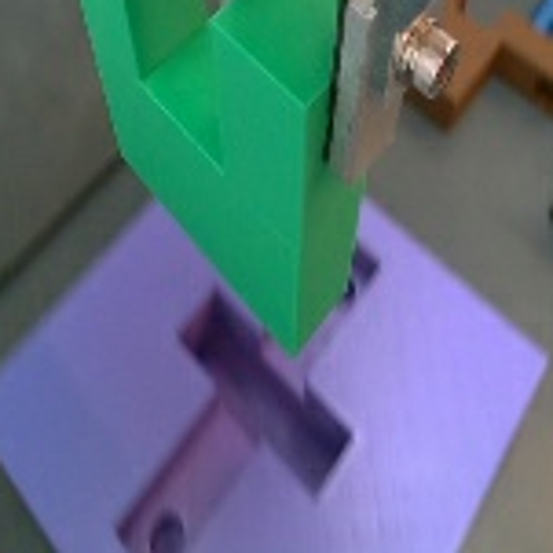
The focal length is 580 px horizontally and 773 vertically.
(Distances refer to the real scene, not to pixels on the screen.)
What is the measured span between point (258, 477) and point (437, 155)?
253 millimetres

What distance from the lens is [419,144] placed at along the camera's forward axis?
1.499 feet

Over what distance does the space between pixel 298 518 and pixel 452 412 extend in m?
0.093

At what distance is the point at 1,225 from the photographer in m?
0.399

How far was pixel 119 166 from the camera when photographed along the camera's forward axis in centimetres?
44.7

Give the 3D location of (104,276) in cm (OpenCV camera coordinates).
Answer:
(-10.4, 0.0, 34.5)

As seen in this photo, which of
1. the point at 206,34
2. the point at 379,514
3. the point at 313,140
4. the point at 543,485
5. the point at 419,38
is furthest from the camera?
the point at 543,485

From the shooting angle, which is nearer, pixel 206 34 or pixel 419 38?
pixel 419 38

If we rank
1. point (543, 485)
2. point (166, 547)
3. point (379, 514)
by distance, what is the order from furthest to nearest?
point (543, 485), point (166, 547), point (379, 514)

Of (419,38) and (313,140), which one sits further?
(313,140)

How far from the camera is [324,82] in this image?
130 mm

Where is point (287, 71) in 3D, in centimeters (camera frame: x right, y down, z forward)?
(0.3, -3.6, 13.0)

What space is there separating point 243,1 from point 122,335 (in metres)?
0.222

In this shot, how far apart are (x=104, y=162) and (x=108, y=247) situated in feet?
0.178

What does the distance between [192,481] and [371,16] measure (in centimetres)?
25.2

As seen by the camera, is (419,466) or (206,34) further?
(419,466)

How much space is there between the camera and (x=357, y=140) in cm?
13.0

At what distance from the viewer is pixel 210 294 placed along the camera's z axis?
34.4 cm

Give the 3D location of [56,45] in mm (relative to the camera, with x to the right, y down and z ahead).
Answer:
(-161, -127, 407)

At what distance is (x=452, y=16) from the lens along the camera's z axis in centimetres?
47.2

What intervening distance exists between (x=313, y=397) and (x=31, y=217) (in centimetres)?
23.1

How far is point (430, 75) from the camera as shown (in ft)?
0.369

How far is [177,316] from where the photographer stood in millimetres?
336
